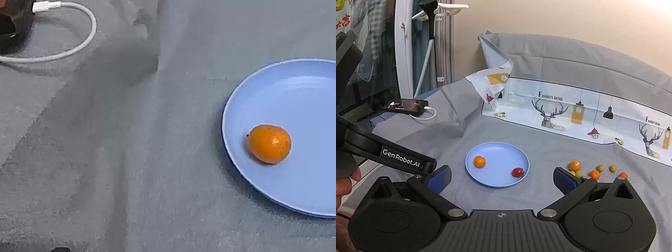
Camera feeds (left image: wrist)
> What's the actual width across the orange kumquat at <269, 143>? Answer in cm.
I'd estimate 4.0 cm.
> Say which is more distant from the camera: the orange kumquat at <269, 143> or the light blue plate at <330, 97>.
It's the light blue plate.
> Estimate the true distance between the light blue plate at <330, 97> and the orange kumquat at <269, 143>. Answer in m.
Best guess: 0.103 m.
